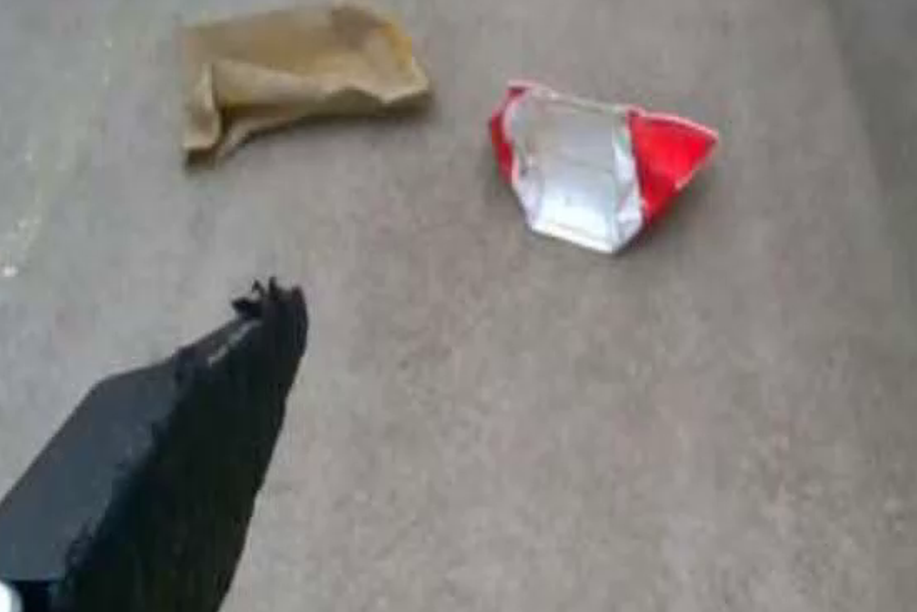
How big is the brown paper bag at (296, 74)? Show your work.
Actual size ≈ 16.5 cm
Edges: (183, 95), (414, 54)
Size in the image = √((414 - 183)² + (95 - 54)²) = 235 px
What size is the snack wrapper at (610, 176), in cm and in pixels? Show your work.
Actual size ≈ 13.2 cm
Edges: (495, 151), (679, 192)
Size in the image = √((679 - 495)² + (192 - 151)²) = 189 px
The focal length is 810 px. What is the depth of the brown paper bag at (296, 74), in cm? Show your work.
Depth = focal length × actual size / size in the image = 810 × 16.5 / 235 = 56.9 cm
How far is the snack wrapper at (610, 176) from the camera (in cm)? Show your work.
Depth = focal length × actual size / size in the image = 810 × 13.2 / 189 = 56.6 cm
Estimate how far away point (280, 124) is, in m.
0.607
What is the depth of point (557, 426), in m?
0.466
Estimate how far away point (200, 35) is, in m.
0.572
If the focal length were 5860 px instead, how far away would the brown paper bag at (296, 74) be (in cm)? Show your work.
Depth = focal length × actual size / size in the image = 5860 × 16.5 / 235 = 411.4 cm
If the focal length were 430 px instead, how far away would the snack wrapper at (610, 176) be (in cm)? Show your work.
Depth = focal length × actual size / size in the image = 430 × 13.2 / 189 = 30.0 cm
